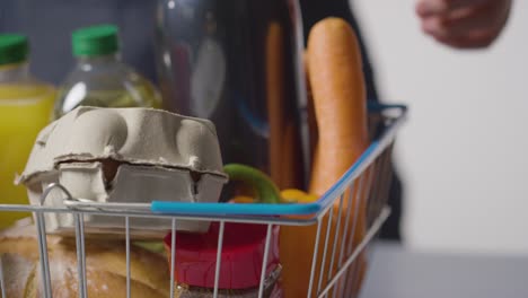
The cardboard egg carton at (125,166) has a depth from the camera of 749 mm.
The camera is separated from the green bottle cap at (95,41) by 919 mm.
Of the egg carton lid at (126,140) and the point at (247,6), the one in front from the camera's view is the egg carton lid at (126,140).
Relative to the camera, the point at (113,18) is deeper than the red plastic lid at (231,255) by 406 mm.
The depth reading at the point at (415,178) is 1154 mm.
